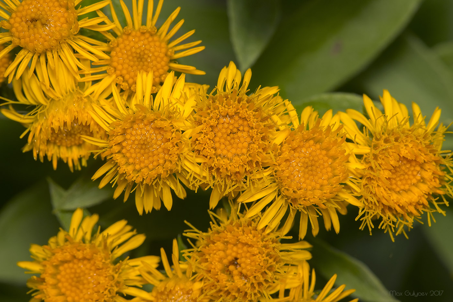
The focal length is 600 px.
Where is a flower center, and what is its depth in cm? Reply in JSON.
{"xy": [232, 135], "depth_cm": 12.4}
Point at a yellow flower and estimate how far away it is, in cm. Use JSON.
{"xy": [233, 133], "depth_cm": 12.5}
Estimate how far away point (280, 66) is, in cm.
15.9
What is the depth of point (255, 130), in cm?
12.4
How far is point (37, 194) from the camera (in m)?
0.159
